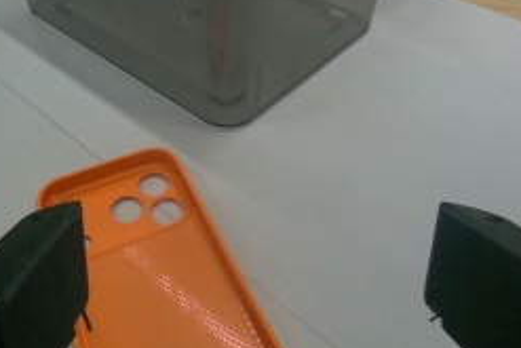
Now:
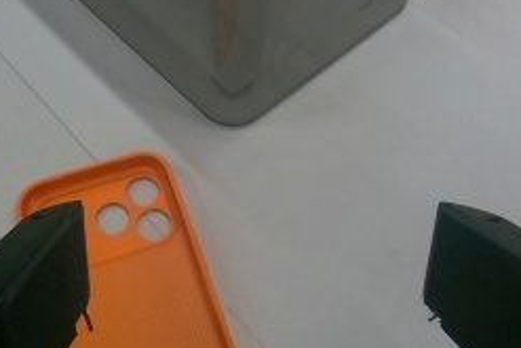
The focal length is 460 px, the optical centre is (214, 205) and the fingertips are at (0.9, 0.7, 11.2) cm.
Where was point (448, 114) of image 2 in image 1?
[423, 105]
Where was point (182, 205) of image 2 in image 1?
[194, 193]
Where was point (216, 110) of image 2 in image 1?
[213, 115]
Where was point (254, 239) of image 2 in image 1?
[263, 217]
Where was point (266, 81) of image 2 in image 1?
[256, 91]
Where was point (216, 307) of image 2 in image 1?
[237, 275]
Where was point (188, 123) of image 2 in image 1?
[187, 127]
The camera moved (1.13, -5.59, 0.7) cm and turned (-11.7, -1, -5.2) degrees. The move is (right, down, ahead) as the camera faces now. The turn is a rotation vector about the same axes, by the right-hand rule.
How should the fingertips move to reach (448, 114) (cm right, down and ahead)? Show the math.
Same point in image 1: (423, 105)
Lens distortion: small
Corrected for the turn = (423, 105) rotated by (11.7, 1, 5.2) degrees = (460, 21)
Disparity in y = 21 - 114 = -93 px
Pixels from centre = 21 - 205 = -184 px
Depth = (focal length * move down - pixels from centre * move ahead) / disparity = (460 * (-5.59) - (-184) * 0.7) / (-93) = (-2571.4 - (-128.8)) / (-93) = -2442.6 / (-93) = 26.3 cm
Right of the camera = (x - centre x) * depth / focal length = (448 - 214) * 26.3 / 460 = 13.4 cm
Down from the camera = (y - centre y) * depth / focal length = (114 - 205) * 26.3 / 460 = -5.2 cm
Offset = (right, down, depth) - fingertips = (13.4, -5.2, 26.3) - (0.9, 0.7, 11.2) = (12.5, -5.9, 15.1) cm
Is that point where the fingertips would close? no
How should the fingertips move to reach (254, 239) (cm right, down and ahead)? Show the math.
Same point in image 1: (263, 217)
Lens distortion: small
Corrected for the turn = (263, 217) rotated by (11.7, 1, 5.2) degrees = (275, 127)
Disparity in y = 127 - 239 = -112 px
Pixels from centre = 127 - 205 = -78 px
Depth = (focal length * move down - pixels from centre * move ahead) / disparity = (460 * (-5.59) - (-78) * 0.7) / (-112) = (-2571.4 - (-54.6)) / (-112) = -2516.8 / (-112) = 22.5 cm
Right of the camera = (x - centre x) * depth / focal length = (254 - 214) * 22.5 / 460 = 2.0 cm
Down from the camera = (y - centre y) * depth / focal length = (239 - 205) * 22.5 / 460 = 1.7 cm
Offset = (right, down, depth) - fingertips = (2.0, 1.7, 22.5) - (0.9, 0.7, 11.2) = (1.1, 1.0, 11.3) cm
Is that point where the fingertips would close? no
